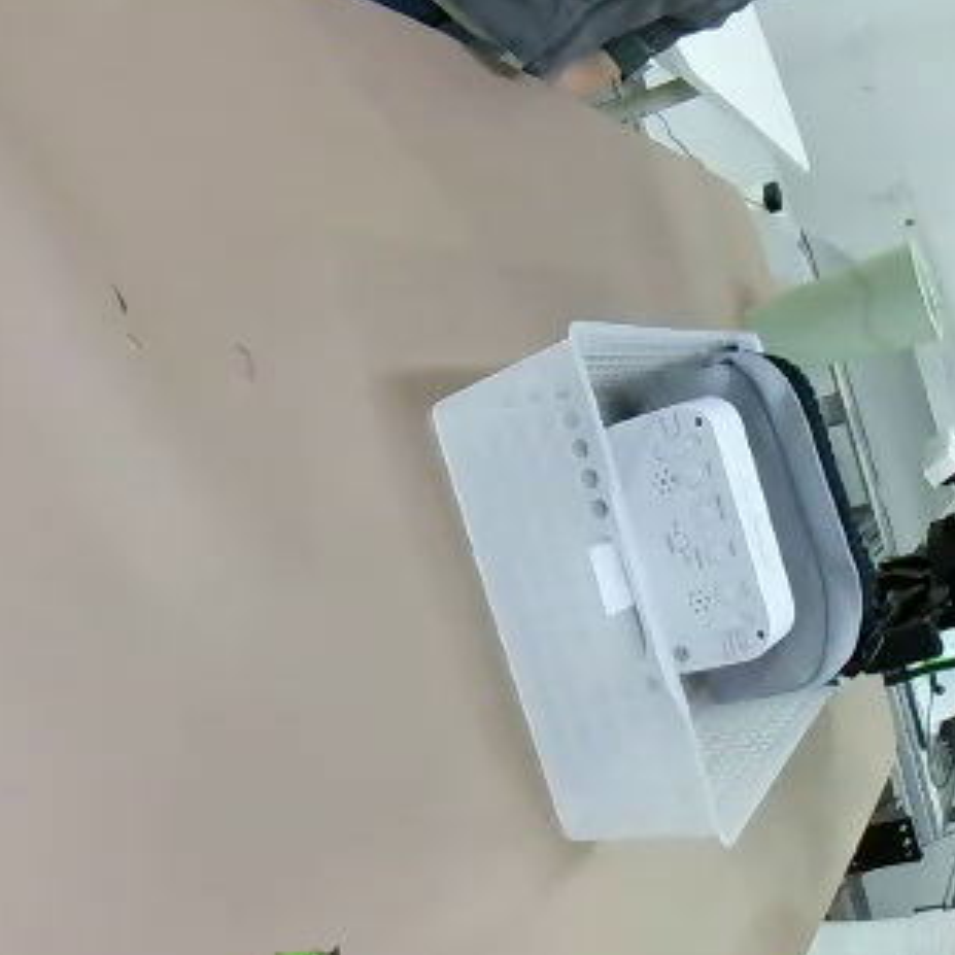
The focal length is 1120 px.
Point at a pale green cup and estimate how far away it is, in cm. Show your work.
Position in the image: (851, 313)
Opposite edges: (828, 276), (860, 360)
Size in pixels = √((860 − 828)² + (360 − 276)²) = 90 px
Real size ≈ 7.5 cm
Depth = focal length × real size / size in pixels = 1120 × 7.5 / 90 = 93.3 cm
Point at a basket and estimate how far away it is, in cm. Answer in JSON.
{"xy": [545, 548], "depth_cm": 44.0}
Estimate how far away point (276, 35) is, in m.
0.406
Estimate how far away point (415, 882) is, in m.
0.374
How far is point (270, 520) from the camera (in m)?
0.350
